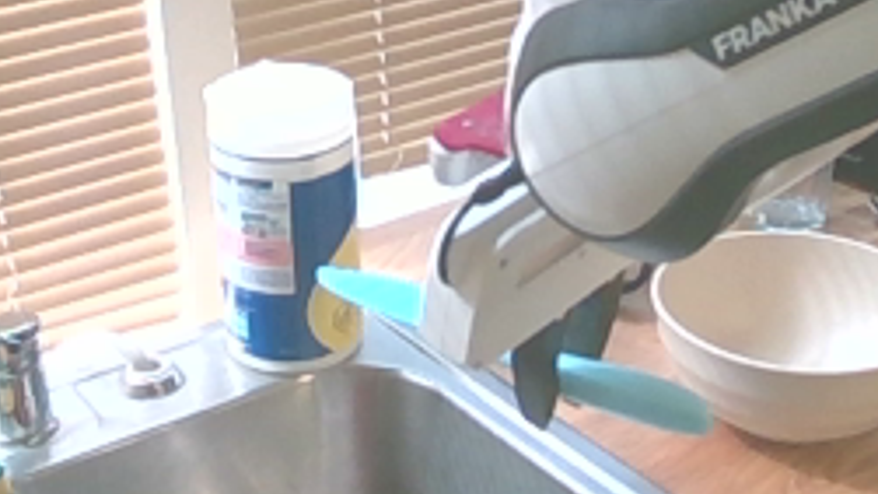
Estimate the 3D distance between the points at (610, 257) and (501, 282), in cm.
9.3
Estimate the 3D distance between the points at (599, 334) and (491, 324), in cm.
12.9
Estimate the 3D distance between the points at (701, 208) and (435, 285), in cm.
18.9
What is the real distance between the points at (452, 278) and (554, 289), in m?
0.07
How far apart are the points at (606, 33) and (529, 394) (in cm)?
31.6
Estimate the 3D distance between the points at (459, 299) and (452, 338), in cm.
2.2
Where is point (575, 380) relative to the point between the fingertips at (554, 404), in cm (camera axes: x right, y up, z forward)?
1.0, 1.5, -0.8
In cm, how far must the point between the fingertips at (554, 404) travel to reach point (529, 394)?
2.8
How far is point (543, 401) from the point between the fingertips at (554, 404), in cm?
3.0
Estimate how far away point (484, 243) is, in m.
0.63
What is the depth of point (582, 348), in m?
0.75
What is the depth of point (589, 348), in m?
0.75
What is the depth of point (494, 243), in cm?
62.6
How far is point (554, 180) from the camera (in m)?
0.51
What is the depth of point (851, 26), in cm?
42.3
